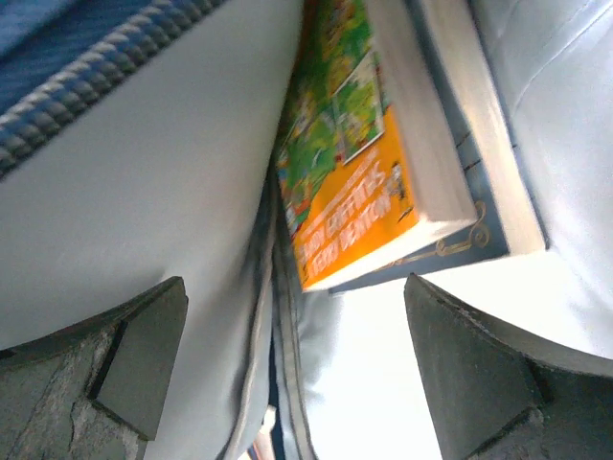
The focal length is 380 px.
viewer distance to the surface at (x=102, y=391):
9 centimetres
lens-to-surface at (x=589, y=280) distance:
16 centimetres
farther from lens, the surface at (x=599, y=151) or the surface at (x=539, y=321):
the surface at (x=539, y=321)
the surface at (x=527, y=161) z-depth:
18 centimetres
